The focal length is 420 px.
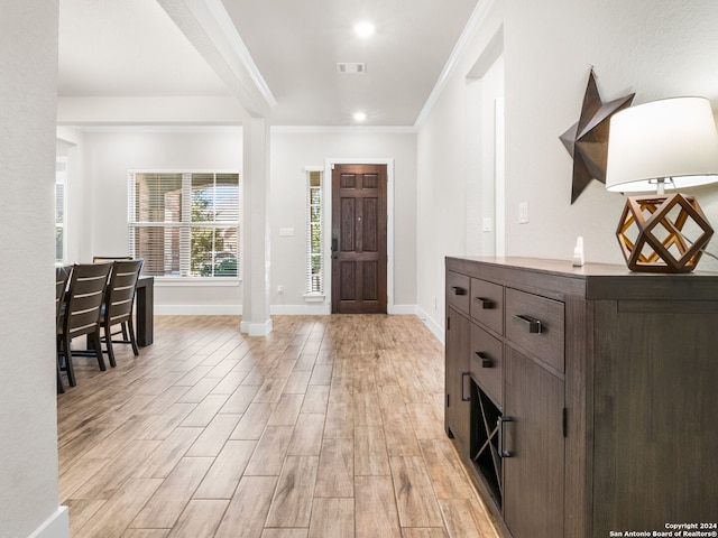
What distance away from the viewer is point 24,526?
120cm

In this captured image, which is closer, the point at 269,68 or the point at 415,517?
the point at 415,517

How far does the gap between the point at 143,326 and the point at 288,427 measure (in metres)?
2.64

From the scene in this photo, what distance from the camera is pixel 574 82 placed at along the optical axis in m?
1.84

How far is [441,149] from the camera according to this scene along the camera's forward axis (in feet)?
14.7

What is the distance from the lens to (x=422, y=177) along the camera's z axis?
574 cm

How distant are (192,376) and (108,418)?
85 cm

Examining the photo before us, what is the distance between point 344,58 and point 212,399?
307 centimetres

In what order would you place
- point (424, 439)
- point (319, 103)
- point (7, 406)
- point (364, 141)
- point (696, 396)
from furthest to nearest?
point (364, 141) > point (319, 103) > point (424, 439) > point (7, 406) > point (696, 396)

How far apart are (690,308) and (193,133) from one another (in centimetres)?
644

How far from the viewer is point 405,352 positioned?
397cm

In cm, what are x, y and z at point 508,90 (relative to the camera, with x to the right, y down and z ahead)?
(93, -111, 261)

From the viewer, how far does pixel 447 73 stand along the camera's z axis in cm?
403

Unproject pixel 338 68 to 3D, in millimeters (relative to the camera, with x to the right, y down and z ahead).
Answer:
(-198, -1910, 4016)

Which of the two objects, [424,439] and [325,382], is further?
[325,382]

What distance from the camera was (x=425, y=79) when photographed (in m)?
4.27

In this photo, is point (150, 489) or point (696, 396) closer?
point (696, 396)

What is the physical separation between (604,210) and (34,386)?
203 centimetres

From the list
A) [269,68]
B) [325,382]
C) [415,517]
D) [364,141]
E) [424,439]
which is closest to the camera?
[415,517]

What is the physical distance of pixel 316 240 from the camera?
6.14 meters

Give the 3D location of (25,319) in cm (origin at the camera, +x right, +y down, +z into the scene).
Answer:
(-97, 15, 123)

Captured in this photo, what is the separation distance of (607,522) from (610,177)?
85 cm

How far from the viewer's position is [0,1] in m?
1.13
